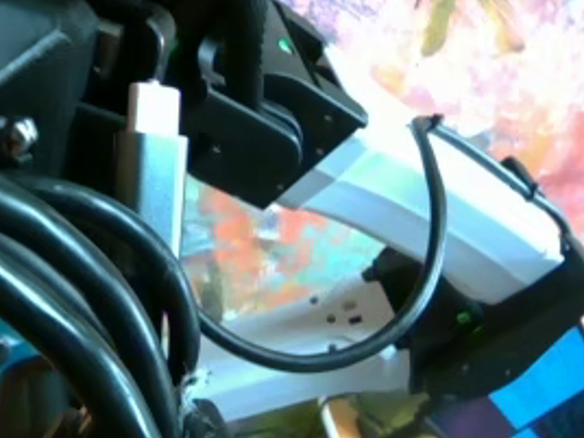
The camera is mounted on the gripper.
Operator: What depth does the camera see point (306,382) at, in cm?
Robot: about 43.5 cm
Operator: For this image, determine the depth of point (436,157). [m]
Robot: about 0.336 m
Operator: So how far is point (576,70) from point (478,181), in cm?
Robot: about 83.5 cm
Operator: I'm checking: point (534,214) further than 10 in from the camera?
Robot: yes
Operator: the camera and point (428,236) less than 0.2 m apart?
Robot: no
